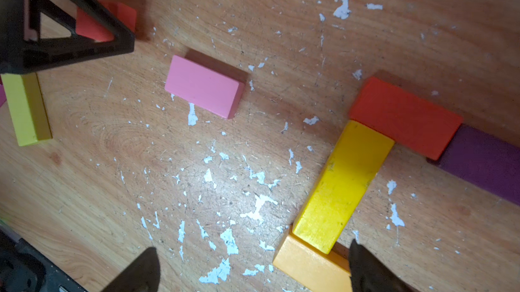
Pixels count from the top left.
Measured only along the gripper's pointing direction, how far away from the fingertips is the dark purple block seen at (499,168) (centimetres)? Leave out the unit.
4.4

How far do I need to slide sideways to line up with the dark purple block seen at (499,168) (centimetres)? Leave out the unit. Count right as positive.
+14.5

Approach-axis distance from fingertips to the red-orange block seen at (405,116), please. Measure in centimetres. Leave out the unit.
6.6

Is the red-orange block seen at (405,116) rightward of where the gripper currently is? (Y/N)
Y

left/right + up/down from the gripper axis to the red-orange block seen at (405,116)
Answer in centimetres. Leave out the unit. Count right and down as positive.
(+9.6, -3.8)

